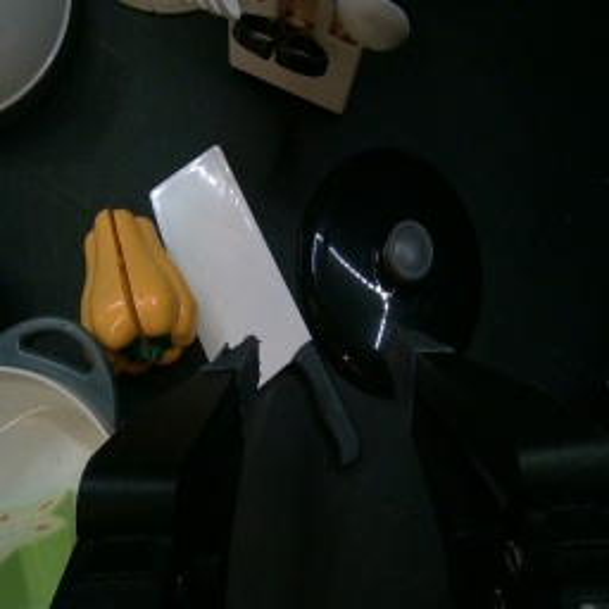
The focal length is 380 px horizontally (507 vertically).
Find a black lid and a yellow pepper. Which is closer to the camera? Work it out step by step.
Black lid: at (393, 262), depth ~ 19.7 cm
Yellow pepper: at (129, 286), depth ~ 16.1 cm
Comparison: 16.1 < 19.7
Closer: yellow pepper
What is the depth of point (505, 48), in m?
0.251
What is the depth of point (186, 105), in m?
0.220
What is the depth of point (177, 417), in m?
0.088
